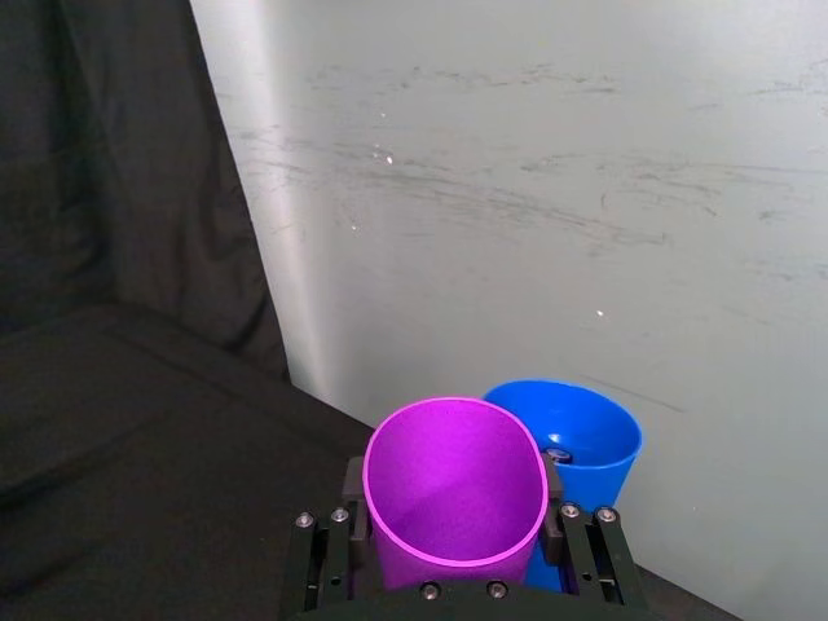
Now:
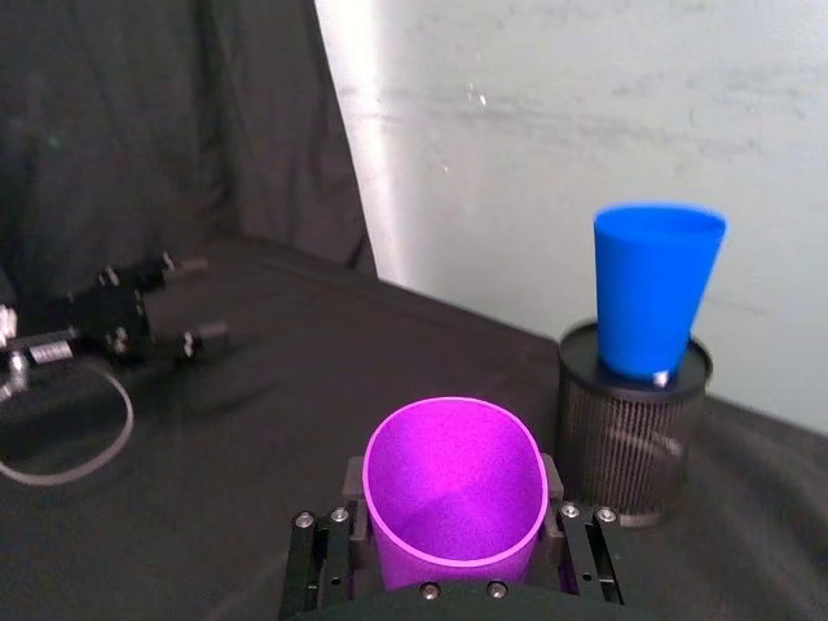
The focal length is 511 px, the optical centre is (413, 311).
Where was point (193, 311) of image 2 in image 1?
[26, 417]
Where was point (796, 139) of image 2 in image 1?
[708, 236]
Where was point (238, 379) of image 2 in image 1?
[52, 537]
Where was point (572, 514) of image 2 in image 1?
on the gripper
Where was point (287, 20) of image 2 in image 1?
[169, 61]
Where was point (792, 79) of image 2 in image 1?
[702, 175]
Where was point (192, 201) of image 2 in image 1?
[52, 264]
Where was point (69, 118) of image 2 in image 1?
out of view
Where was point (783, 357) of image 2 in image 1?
[699, 456]
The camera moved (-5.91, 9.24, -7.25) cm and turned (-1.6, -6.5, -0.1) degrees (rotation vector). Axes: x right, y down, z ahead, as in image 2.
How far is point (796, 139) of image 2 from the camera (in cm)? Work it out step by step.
Match in image 1: (708, 236)
Lens distortion: small
Corrected for the turn = (708, 236) rotated by (1.6, 6.5, 0.1) degrees = (793, 216)
Parallax in y = 216 - 139 = 77 px
Pixels from centre = 216 - 311 = -95 px
Depth = (focal length * move down - pixels from centre * move ahead) / parallax = (511 * 9.24 - (-95) * (-7.25)) / 77 = (4721.64 - 688.75) / 77 = 4032.89 / 77 = 52.4 cm
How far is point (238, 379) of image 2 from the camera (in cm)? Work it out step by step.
Match in image 1: (52, 537)
Lens distortion: small
Corrected for the turn = (52, 537) rotated by (1.6, 6.5, 0.1) degrees = (136, 505)
Parallax in y = 505 - 379 = 126 px
Pixels from centre = 505 - 311 = 194 px
Depth = (focal length * move down - pixels from centre * move ahead) / parallax = (511 * 9.24 - 194 * (-7.25)) / 126 = (4721.64 - (-1406.5)) / 126 = 6128.14 / 126 = 48.6 cm
